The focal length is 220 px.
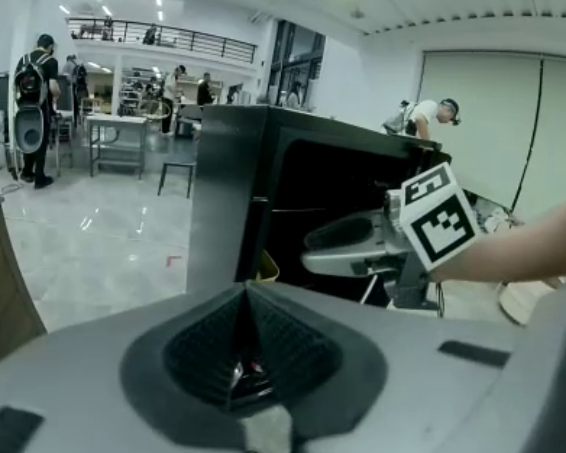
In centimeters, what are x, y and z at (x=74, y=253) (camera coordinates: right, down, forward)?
(-140.8, 28.0, 113.6)

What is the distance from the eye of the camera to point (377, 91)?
3.10 meters

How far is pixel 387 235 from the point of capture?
24.0 centimetres

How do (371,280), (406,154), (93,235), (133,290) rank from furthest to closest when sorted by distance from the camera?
(93,235)
(133,290)
(371,280)
(406,154)

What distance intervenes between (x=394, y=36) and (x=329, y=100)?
1.69 m

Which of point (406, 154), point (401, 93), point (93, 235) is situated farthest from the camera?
point (401, 93)

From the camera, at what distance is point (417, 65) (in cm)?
250.1

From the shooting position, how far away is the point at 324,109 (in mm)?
4022

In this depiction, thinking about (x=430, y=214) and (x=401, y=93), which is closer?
(x=430, y=214)

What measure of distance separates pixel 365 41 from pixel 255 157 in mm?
4377

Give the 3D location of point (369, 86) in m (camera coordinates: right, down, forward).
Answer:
(1.580, -2.286, 3.168)

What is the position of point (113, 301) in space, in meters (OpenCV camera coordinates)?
(-0.907, 0.474, 1.011)

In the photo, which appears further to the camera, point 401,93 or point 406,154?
point 401,93

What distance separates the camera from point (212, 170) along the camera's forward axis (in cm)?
38.4

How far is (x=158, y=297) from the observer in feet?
3.80

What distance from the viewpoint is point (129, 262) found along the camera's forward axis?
1.29 m

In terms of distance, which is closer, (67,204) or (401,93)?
(67,204)

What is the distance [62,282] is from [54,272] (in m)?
0.12

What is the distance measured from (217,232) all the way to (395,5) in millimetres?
3572

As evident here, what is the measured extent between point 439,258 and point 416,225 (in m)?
0.04

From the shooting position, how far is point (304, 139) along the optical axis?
251mm

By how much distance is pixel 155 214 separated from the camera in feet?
6.13

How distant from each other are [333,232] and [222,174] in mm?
193
